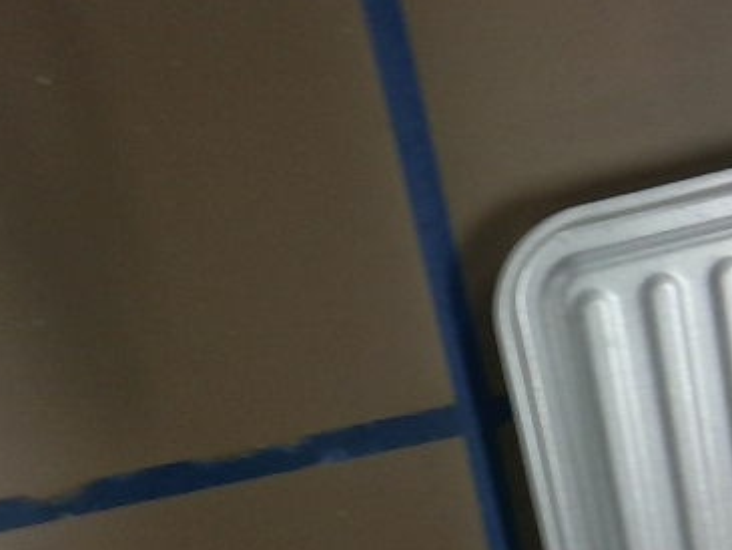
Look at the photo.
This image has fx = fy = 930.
(1) i need the depth for pixel column 233, row 346
Solution: 26.4 centimeters
(2) Tell me the distance from the viewpoint to pixel column 694, row 17.
Solution: 24.9 centimeters
(3) Pixel column 408, row 129 is how far from the camera?
Solution: 25.3 centimeters
(4) Taking depth into account, what's the distance between pixel column 430, row 460 and pixel column 662, row 444?
Solution: 7.0 centimeters
(5) Pixel column 145, row 95 is less than 50 centimeters from camera, true? True or false?
Solution: true
(6) What is the depth value of pixel column 662, row 444?
Solution: 27.2 centimeters
(7) Estimate depth: pixel column 398, row 316.
Solution: 26.4 centimeters
